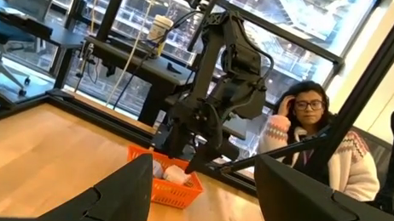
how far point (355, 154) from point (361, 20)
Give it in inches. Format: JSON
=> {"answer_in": 100.4}
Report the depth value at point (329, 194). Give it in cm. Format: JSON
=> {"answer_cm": 7.3}
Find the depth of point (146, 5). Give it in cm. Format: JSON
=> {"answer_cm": 317.9}
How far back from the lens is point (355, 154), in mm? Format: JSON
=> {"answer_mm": 1446}
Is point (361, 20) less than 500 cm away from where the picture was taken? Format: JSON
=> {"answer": true}
